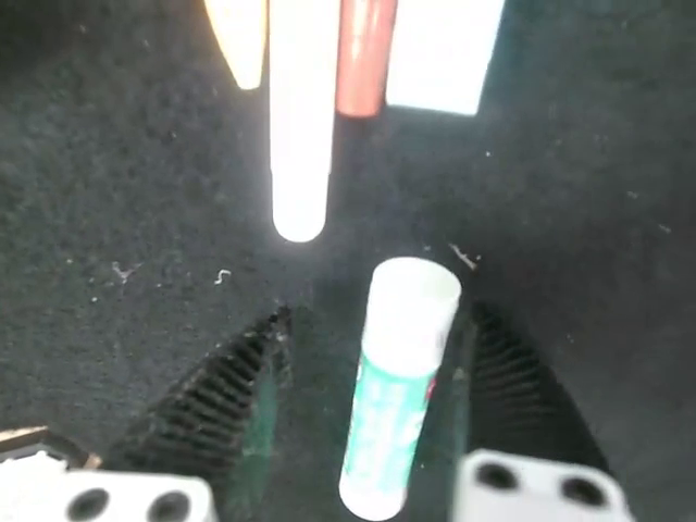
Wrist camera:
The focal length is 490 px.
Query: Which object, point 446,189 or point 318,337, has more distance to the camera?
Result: point 318,337
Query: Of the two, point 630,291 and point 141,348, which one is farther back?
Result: point 141,348
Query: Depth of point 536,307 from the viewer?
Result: about 5.0 inches
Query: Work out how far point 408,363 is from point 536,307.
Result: about 1.5 inches
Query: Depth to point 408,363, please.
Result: about 4.7 inches
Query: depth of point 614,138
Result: about 4.1 inches
